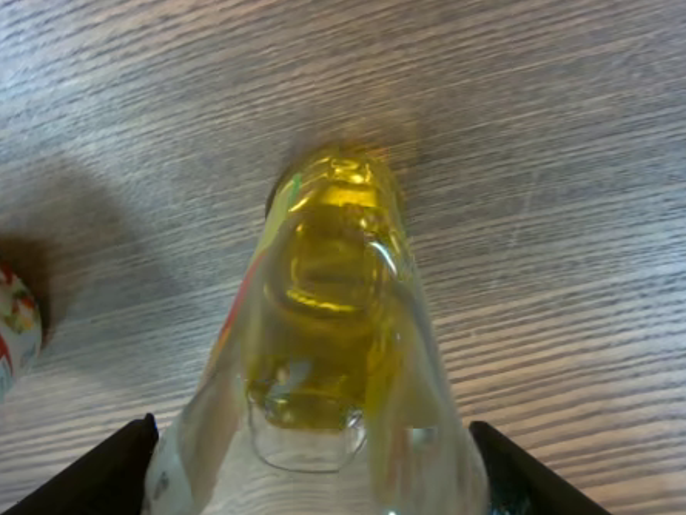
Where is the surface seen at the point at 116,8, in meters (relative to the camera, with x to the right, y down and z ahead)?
(-0.069, -0.076, 0.147)

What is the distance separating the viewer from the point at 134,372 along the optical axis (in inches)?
8.05

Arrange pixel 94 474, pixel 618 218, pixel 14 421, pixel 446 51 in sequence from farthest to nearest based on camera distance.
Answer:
1. pixel 14 421
2. pixel 618 218
3. pixel 446 51
4. pixel 94 474

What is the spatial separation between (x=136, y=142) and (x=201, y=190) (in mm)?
26

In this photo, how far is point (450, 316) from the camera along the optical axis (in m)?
0.19

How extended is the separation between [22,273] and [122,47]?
0.10 meters

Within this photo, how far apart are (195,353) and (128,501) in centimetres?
12.5

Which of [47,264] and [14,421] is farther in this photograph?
[14,421]

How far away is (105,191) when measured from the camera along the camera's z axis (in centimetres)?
17.1

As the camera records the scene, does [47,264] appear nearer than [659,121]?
No

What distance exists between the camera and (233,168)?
167 mm

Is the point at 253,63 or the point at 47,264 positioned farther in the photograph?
the point at 47,264

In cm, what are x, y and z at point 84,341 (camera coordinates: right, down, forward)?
(-10.7, 3.5, 19.8)

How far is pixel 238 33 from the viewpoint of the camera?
0.491 ft

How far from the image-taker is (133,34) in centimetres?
15.0

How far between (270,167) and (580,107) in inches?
3.89

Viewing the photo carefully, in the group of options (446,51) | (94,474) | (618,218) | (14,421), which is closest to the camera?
(94,474)

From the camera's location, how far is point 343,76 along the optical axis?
15.5cm

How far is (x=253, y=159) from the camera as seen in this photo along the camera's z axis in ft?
0.55

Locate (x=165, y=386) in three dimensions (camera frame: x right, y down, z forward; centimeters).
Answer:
(-7.6, 5.5, 20.7)

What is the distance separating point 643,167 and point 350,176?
0.09 m

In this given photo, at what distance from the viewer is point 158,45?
0.496 feet

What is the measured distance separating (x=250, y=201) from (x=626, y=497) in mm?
210
